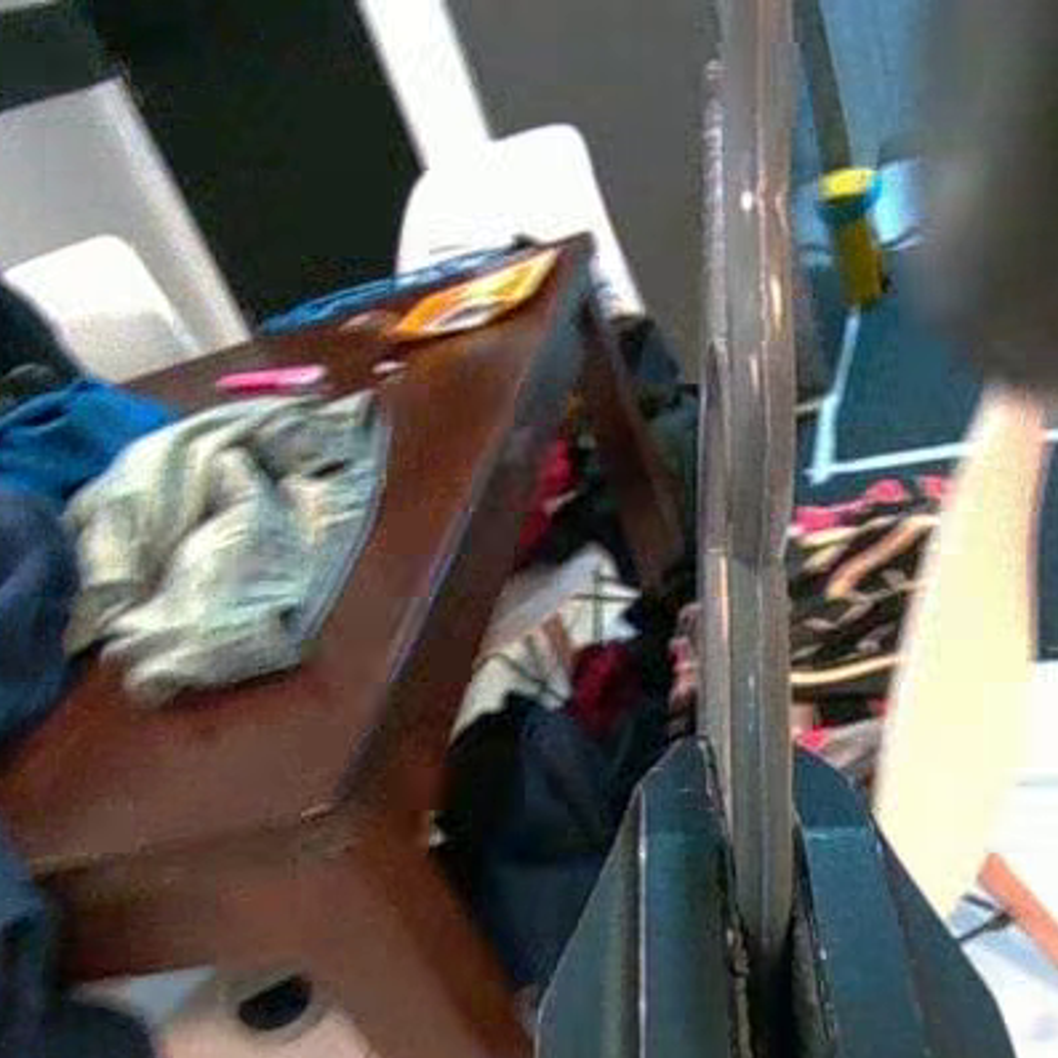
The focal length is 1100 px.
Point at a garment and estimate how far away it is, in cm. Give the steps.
Position in the image: (219, 534)
Edges: (81, 553), (358, 546)
Size in pixels = √((358 - 81)² + (553 - 546)²) = 277 px
Physical size ≈ 12.5 cm
Distance from the camera = focal length × physical size / size in pixels = 1100 × 12.5 / 277 = 49.6 cm
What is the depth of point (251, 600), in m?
0.441
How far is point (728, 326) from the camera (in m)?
0.089
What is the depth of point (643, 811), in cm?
8.8
